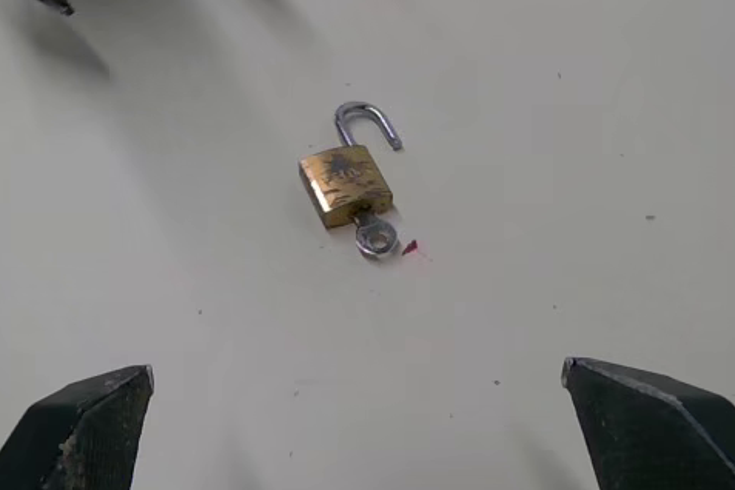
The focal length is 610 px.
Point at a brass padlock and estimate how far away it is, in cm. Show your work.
Pixel: (342, 179)
Endpoints: (300, 176), (383, 180)
Size in pixels = √((383 - 300)² + (180 - 176)²) = 83 px
Real size ≈ 2.6 cm
Depth = focal length · real size / size in pixels = 610 · 2.6 / 83 = 19.1 cm
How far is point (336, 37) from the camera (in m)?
0.232
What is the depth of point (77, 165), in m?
0.206
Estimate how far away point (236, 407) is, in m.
0.163
